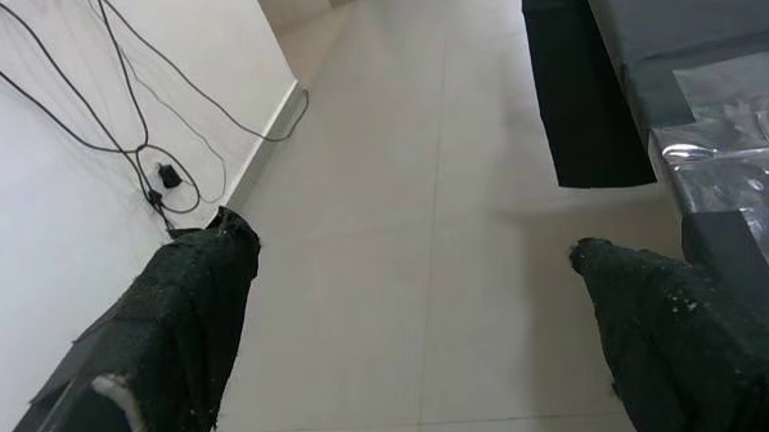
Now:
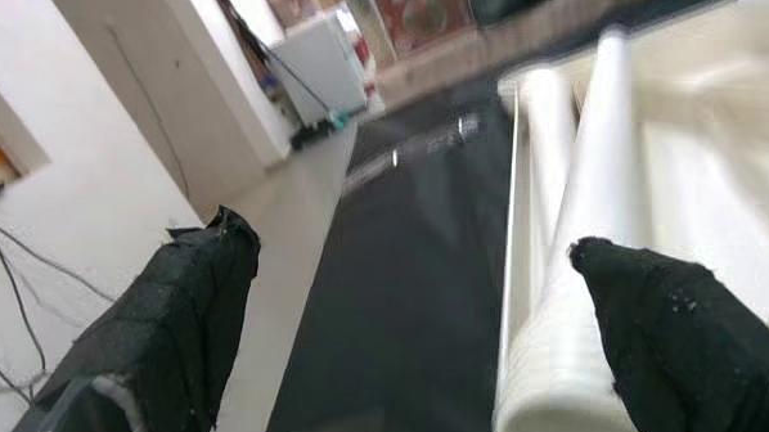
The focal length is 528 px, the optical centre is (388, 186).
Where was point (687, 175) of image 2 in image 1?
out of view
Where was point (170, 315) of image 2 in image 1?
on the gripper
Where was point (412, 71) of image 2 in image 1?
out of view
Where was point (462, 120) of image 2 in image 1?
out of view
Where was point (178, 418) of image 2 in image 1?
on the gripper
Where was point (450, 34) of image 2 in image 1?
out of view
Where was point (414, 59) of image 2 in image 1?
out of view
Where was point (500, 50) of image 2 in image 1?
out of view
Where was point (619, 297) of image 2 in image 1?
on the gripper
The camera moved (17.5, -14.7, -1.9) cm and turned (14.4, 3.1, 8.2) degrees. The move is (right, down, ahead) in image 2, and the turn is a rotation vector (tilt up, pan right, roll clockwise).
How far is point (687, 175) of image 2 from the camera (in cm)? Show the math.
Match in image 1: out of view, so can't triangulate
Depth by eye ~ 30.7 cm
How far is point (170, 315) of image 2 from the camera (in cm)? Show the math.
Match in image 1: it moves with the camera, so can't triangulate
Depth by eye ~ 6.9 cm
